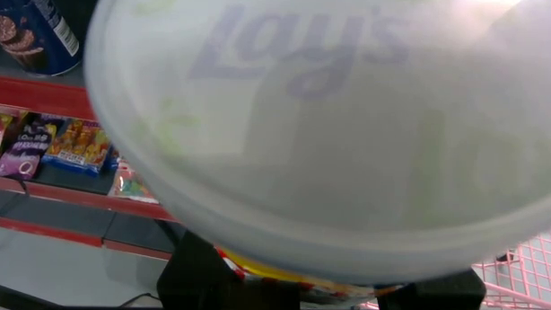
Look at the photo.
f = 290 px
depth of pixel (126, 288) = 1.051 m
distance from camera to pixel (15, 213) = 1.129 m
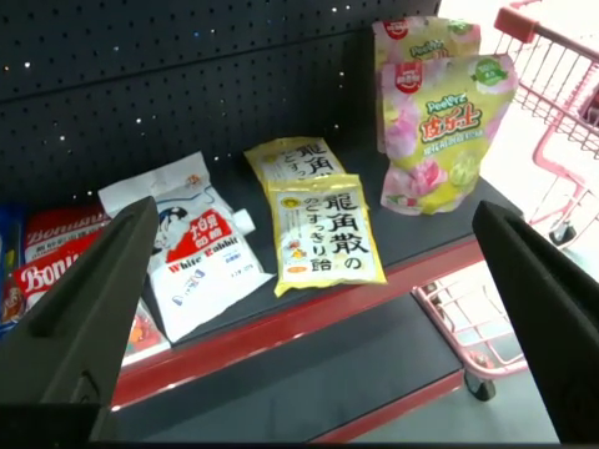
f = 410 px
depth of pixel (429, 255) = 0.540 m
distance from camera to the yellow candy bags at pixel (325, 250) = 0.507 m
